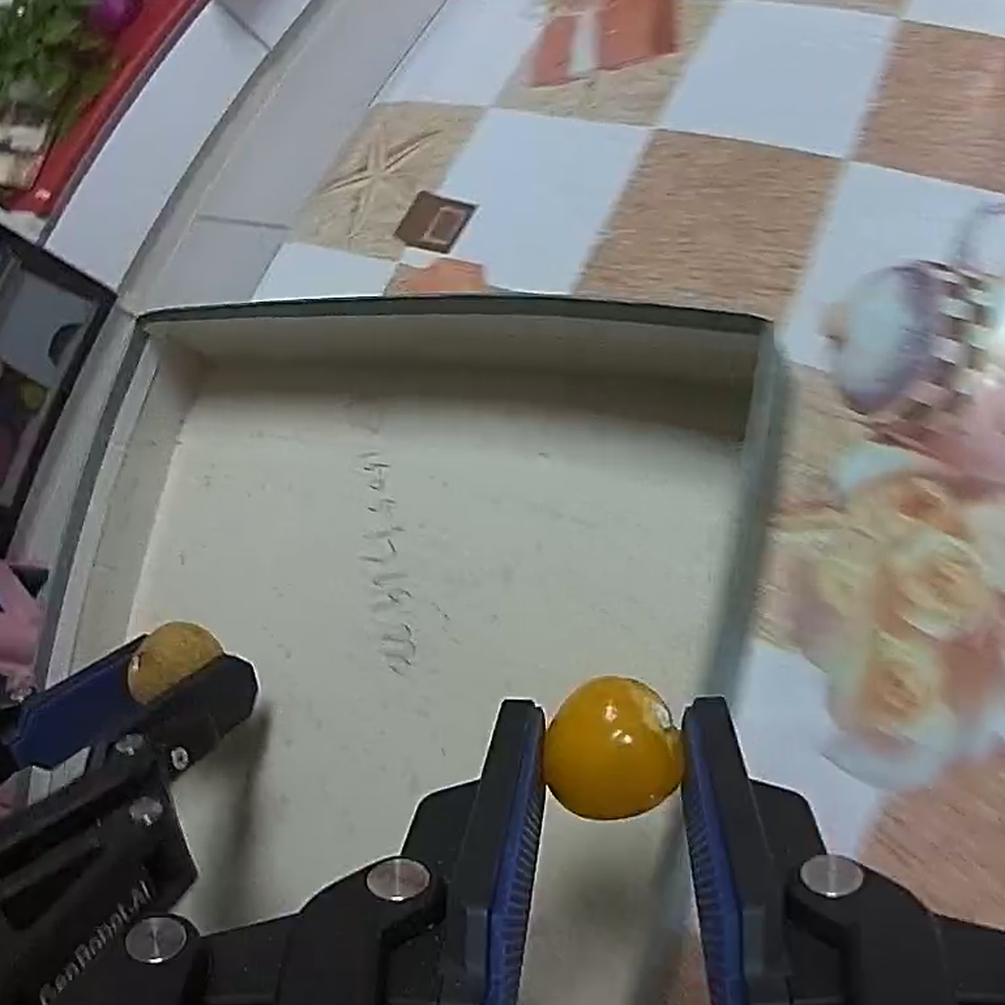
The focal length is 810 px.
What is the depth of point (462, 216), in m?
0.240
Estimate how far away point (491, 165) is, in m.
0.243
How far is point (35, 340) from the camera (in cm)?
113.0
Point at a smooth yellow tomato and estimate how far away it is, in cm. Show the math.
Location: (614, 744)
Endpoints: (612, 676), (612, 820)
Size in pixels = 820 − 676 = 144 px
Actual size ≈ 2.1 cm
Depth = focal length × actual size ÷ size in pixels = 810 × 2.1 ÷ 144 = 11.8 cm
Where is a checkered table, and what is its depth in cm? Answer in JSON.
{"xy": [889, 24], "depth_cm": 20.8}
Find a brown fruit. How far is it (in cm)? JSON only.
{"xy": [171, 653], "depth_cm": 18.3}
